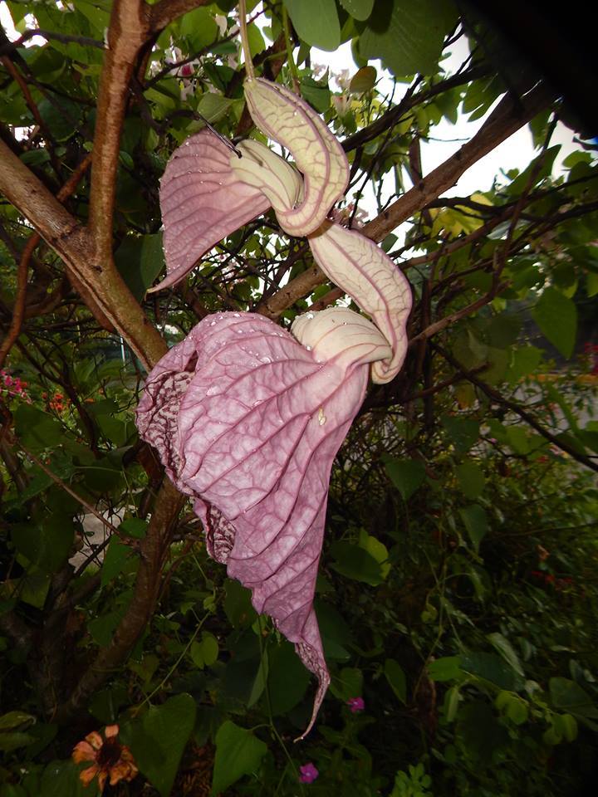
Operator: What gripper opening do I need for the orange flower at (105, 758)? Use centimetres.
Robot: 5.7
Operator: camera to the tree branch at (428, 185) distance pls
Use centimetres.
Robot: 28.8
